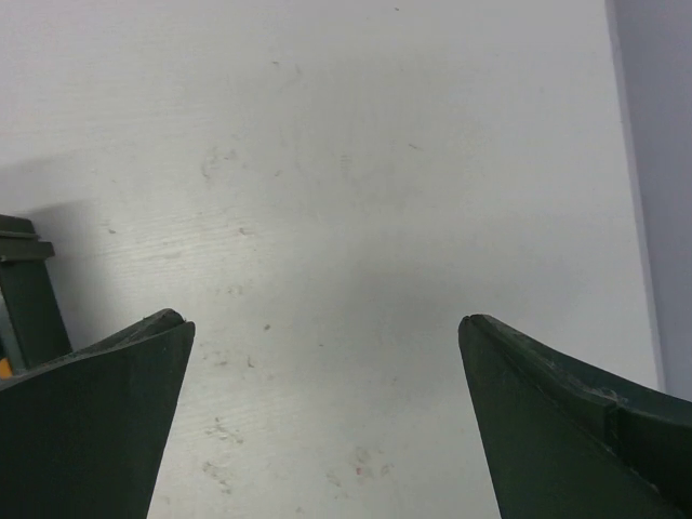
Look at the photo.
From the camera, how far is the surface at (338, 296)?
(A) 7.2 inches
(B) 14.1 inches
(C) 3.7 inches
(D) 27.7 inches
B
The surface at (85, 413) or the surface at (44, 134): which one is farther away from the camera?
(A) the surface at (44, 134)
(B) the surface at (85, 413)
A
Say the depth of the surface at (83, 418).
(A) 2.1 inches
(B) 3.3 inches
B
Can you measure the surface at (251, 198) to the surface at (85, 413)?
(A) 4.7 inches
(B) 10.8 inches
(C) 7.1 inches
B
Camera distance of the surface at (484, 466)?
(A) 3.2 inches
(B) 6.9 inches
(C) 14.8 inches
C
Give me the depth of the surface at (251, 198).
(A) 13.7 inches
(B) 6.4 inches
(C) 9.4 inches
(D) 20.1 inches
A
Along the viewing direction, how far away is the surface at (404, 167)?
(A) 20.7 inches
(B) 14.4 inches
B
